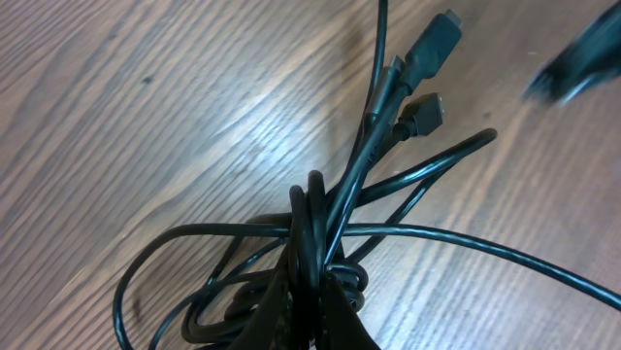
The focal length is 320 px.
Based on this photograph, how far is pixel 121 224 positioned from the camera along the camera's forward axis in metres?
0.212

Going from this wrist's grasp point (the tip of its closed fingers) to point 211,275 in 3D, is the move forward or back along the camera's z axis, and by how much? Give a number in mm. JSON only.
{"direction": "forward", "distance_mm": 119}

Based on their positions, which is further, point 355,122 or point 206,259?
point 355,122

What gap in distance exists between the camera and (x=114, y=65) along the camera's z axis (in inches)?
8.74

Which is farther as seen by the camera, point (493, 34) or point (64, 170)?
point (493, 34)

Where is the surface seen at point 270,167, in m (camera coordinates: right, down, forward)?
(-0.030, -0.006, 0.228)

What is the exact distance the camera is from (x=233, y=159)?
8.87 inches

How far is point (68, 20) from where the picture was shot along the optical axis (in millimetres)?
221

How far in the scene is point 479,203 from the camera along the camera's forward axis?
24.4 cm

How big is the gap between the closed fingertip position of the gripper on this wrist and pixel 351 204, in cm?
2.8

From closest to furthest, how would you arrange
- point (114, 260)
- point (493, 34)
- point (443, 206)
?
point (114, 260) → point (443, 206) → point (493, 34)

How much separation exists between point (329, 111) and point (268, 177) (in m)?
0.067

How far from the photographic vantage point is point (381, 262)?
231mm

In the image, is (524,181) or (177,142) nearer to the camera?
(177,142)

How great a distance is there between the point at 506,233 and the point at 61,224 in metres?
0.321

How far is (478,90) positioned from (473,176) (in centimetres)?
7.0

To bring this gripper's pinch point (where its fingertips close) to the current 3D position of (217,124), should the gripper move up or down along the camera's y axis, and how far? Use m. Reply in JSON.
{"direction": "up", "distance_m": 0.070}

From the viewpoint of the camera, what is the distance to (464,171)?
0.245m

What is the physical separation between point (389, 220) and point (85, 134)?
0.720ft

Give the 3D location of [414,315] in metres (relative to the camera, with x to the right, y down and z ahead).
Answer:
(0.076, 0.102, 0.230)

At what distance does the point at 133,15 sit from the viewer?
0.227m

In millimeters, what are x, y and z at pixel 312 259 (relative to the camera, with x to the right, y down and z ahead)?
(0, 22, 84)

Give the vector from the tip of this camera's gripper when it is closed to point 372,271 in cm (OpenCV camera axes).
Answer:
(4.5, 3.6, 13.4)

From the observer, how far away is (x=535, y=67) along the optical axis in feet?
0.860

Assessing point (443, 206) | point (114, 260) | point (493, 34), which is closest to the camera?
point (114, 260)

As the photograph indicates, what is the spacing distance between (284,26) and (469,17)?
15.4 centimetres

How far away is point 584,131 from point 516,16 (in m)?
0.113
